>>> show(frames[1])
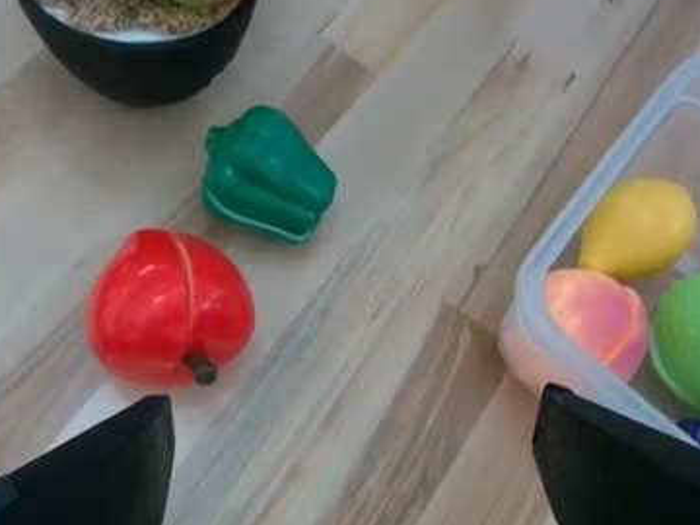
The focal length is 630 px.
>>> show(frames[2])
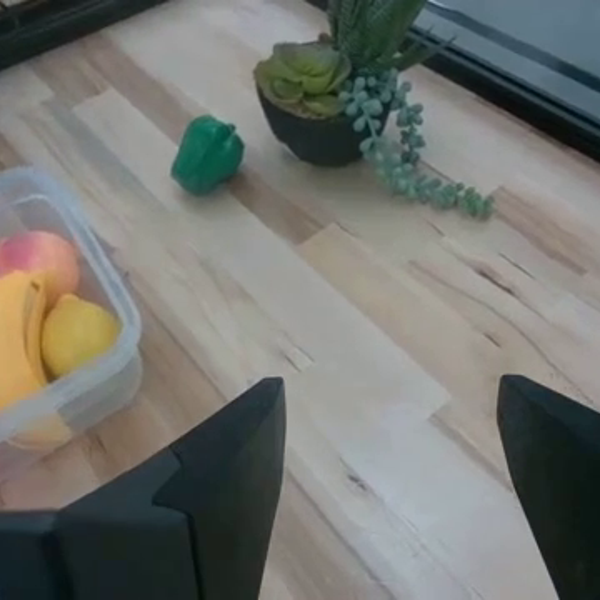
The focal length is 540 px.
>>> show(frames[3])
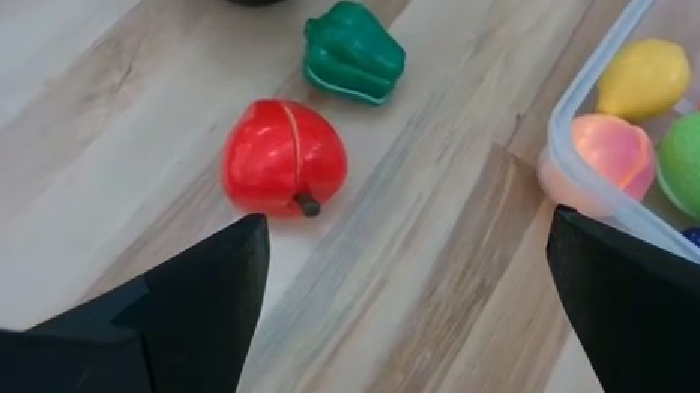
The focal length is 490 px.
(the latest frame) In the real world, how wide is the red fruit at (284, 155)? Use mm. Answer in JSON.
{"result_mm": 58}

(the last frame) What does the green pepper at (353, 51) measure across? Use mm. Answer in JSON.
{"result_mm": 56}

